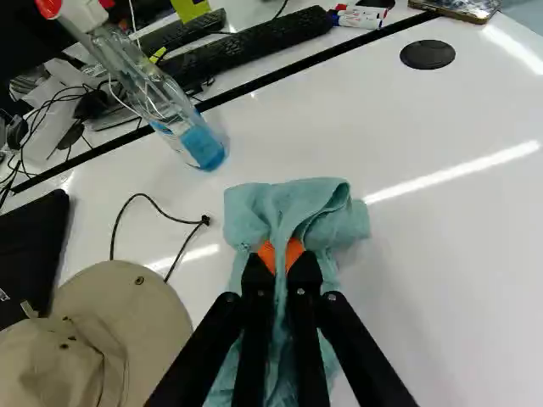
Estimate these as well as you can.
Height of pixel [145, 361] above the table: 0.020 metres
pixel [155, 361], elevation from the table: 0.019 metres
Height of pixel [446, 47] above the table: 0.000 metres
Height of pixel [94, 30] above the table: 0.211 metres
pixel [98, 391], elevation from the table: 0.050 metres
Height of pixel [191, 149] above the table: 0.057 metres
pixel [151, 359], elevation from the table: 0.019 metres
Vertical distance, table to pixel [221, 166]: 0.000 metres
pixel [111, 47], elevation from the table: 0.192 metres
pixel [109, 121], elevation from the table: 0.018 metres
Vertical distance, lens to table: 0.264 metres
